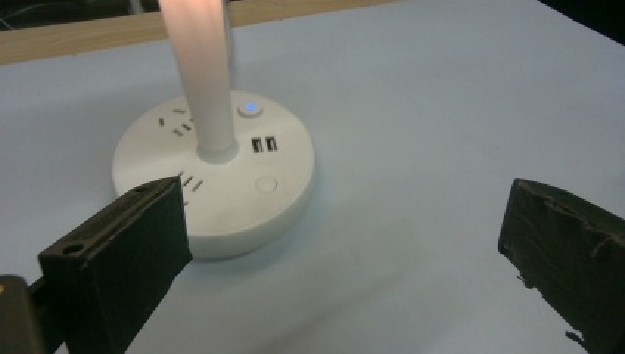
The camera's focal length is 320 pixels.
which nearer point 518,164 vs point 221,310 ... point 221,310
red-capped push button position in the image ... can't see any red-capped push button
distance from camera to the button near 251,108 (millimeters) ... 212
